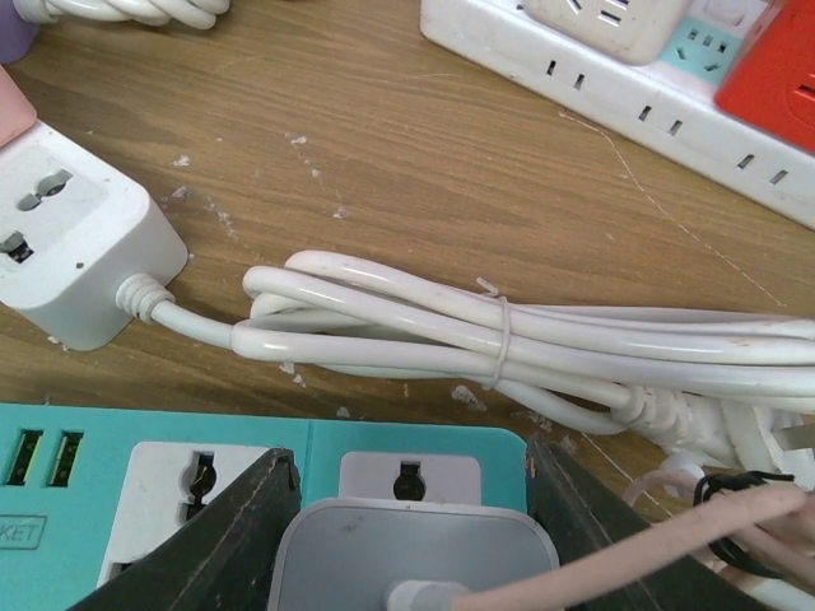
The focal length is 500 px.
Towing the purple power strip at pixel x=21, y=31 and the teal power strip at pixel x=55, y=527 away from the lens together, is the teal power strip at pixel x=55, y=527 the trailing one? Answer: Yes
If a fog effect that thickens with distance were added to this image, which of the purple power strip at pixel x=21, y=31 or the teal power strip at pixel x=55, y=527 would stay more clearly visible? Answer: The teal power strip
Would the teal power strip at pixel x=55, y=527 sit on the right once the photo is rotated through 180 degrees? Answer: Yes
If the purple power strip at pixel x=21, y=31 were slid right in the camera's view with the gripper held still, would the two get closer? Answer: Yes
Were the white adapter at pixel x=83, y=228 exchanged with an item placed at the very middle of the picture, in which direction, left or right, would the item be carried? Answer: Left
